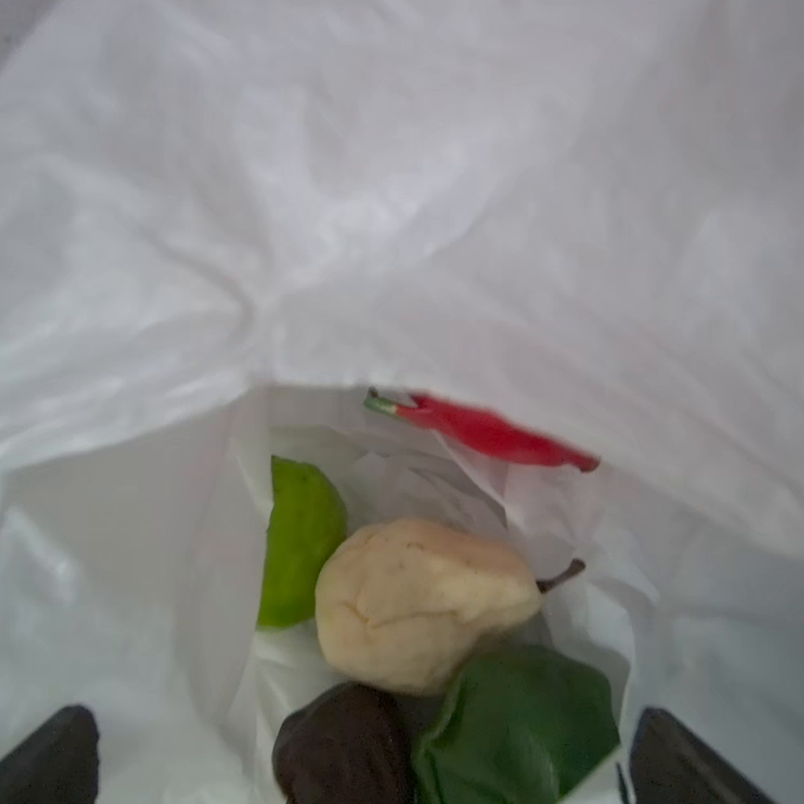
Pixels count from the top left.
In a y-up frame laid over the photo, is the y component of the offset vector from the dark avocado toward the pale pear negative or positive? positive
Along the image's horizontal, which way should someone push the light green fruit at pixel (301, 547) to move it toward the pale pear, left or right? right
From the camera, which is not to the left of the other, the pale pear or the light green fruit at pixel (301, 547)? the pale pear
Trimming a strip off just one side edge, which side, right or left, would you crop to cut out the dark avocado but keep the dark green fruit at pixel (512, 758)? left
